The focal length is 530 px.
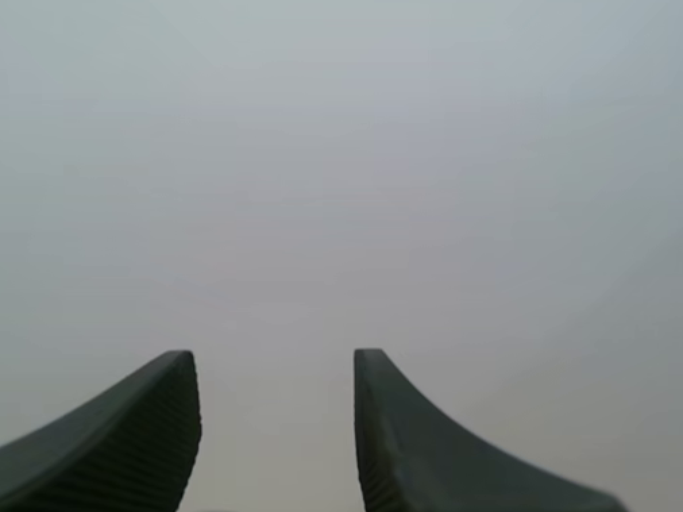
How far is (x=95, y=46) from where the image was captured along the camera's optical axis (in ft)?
1.323

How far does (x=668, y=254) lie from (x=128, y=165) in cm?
43.9

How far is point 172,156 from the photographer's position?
0.413m

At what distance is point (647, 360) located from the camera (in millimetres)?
431

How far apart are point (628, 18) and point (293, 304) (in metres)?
0.344

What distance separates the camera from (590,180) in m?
0.416

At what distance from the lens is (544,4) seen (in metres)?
0.398

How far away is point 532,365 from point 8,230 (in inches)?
17.39

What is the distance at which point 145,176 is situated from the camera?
415 mm

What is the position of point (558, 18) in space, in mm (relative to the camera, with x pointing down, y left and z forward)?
(-183, -167, 399)

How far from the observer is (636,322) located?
1.405 feet

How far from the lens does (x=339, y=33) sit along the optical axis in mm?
401

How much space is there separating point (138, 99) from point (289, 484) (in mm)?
339

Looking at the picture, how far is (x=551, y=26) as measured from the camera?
0.400 metres

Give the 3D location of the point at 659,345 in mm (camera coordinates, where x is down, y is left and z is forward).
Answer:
(72, -258, 430)

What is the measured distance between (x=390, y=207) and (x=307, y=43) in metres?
0.143

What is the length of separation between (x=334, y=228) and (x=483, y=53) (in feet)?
0.588

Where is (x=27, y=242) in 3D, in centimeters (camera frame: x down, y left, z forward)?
(-1.1, 25.7, 42.2)
